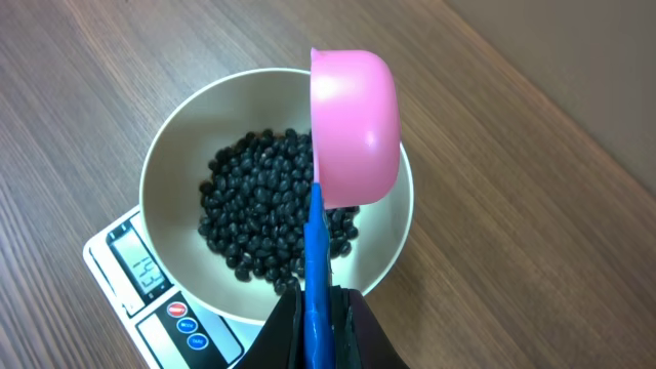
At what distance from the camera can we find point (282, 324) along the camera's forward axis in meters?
0.071

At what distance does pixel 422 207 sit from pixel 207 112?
209 millimetres

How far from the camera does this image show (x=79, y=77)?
12.94 inches

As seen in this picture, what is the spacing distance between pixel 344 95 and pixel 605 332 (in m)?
0.343

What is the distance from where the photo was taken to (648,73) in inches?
13.20

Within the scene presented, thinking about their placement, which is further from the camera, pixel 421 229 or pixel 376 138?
pixel 421 229

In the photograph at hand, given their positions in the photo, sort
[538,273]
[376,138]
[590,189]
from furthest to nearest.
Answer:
[590,189]
[538,273]
[376,138]

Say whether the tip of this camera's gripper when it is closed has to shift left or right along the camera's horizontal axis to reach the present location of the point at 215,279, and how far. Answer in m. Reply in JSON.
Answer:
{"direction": "left", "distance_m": 0.072}

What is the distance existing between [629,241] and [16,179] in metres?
0.580

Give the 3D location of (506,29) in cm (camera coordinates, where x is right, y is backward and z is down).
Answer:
(21.1, -38.1, -17.9)

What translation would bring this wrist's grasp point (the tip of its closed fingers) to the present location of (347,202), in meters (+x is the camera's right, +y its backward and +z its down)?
(0.010, -0.044, -0.027)

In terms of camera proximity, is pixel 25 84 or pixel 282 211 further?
pixel 25 84

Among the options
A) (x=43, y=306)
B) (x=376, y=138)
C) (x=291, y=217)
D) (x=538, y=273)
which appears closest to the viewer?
(x=376, y=138)

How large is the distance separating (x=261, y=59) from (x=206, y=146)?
15.4 centimetres

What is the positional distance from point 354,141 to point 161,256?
132 millimetres

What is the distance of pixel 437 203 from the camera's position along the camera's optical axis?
0.321 meters

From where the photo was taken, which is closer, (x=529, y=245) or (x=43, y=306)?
(x=43, y=306)

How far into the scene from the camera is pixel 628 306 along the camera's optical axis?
12.04 inches

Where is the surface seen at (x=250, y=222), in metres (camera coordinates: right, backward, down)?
(-0.053, -0.237, 0.028)

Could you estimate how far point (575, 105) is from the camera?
1.202 ft

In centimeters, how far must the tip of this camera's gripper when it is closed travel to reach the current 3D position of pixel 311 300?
1.8

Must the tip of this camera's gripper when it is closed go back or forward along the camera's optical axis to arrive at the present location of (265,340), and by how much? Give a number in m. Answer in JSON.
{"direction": "back", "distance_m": 0.030}

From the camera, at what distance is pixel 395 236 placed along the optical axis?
21.2cm

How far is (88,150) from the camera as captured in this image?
30.5cm

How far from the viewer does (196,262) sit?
0.709 ft

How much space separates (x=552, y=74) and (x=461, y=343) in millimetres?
310

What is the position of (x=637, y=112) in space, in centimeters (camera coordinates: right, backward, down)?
(31.5, -33.2, -7.2)
